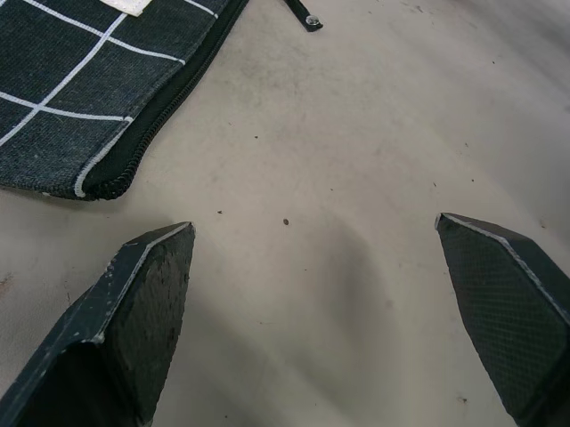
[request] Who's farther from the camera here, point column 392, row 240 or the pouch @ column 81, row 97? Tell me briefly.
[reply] The more distant is point column 392, row 240.
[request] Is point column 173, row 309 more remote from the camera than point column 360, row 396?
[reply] Nope.
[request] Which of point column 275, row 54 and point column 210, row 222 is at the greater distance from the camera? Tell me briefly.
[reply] Point column 275, row 54 is farther.
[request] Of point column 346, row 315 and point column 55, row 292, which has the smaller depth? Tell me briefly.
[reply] That would be point column 55, row 292.
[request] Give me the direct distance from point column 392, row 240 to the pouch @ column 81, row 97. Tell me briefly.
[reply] Straight line: 0.125 meters.
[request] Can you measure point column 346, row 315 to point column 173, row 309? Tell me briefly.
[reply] roughly 0.061 meters
